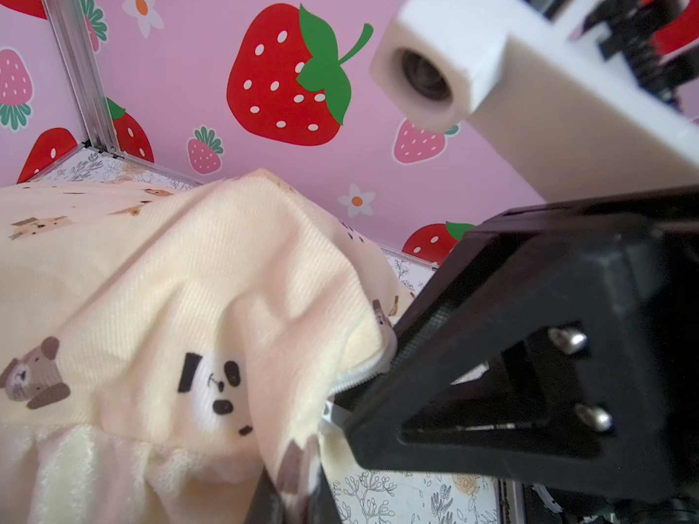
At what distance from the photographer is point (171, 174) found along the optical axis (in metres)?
0.559

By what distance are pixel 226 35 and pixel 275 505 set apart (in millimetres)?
502

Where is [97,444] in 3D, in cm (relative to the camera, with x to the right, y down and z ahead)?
(-8.0, 5.5, 9.1)

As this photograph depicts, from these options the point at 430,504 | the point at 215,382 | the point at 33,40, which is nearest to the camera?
the point at 215,382

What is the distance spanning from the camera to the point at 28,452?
0.091m

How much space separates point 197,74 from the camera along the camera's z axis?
17.96 inches

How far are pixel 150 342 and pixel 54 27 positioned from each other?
0.574 meters

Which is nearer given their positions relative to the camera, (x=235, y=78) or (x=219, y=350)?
(x=219, y=350)

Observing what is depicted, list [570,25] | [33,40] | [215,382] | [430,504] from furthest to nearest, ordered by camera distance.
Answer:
[33,40], [430,504], [215,382], [570,25]

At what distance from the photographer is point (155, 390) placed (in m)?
0.092

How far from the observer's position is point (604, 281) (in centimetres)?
7.3

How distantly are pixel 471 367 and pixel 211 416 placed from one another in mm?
73

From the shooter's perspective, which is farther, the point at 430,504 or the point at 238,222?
the point at 430,504

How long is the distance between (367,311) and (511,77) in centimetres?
6.4

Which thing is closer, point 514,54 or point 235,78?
point 514,54

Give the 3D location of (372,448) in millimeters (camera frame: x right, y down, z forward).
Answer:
(6, 52, 96)

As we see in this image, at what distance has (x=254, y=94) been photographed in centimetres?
46.1

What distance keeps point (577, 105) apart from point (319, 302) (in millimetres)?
73

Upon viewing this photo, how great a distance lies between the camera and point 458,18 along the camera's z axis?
3.05 inches

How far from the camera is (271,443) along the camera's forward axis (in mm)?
76

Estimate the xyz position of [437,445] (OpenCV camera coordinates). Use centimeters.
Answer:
(2.4, 4.9, 9.7)

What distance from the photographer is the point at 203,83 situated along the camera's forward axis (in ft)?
1.516

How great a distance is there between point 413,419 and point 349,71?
418 millimetres
